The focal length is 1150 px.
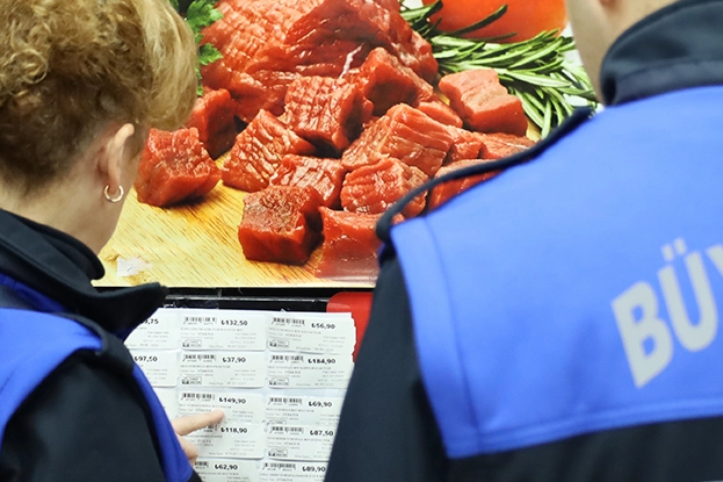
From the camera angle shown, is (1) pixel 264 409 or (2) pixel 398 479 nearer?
(2) pixel 398 479

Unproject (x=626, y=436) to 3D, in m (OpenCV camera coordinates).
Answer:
(0.17, 0.13, 0.74)

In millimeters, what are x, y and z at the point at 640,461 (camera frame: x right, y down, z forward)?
(182, 144, 746)

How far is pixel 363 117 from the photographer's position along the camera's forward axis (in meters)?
2.13

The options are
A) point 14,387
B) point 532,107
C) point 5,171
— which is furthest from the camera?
point 532,107

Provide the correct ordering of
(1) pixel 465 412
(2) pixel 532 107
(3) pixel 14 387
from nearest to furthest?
(1) pixel 465 412 → (3) pixel 14 387 → (2) pixel 532 107

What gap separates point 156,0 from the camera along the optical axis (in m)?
1.52

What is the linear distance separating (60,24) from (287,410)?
1010 mm

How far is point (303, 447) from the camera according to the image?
219 cm

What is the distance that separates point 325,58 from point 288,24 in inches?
3.6

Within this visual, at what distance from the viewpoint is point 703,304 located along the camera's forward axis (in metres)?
0.74

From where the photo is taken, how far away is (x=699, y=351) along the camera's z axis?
0.74 metres

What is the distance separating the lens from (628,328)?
75cm

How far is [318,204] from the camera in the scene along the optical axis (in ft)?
7.01

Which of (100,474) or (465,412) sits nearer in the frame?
(465,412)

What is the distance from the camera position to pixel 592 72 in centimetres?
96

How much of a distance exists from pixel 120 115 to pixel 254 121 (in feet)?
2.36

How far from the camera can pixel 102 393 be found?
1.25m

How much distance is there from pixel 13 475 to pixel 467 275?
2.10 ft

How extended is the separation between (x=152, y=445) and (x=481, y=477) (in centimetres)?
63

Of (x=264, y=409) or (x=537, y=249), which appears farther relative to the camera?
(x=264, y=409)

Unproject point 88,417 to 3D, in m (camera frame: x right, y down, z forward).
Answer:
(-0.28, 0.18, 1.23)

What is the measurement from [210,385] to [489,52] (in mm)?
815
